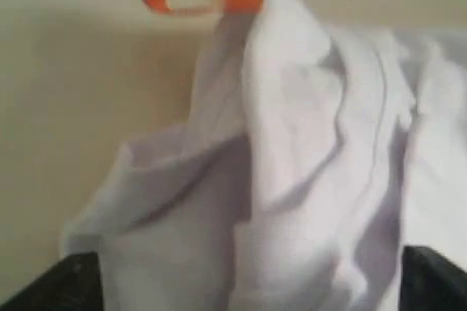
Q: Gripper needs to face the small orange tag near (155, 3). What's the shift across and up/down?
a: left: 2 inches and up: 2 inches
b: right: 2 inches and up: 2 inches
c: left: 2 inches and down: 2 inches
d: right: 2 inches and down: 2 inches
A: a
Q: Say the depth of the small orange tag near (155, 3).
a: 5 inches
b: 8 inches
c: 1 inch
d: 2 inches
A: b
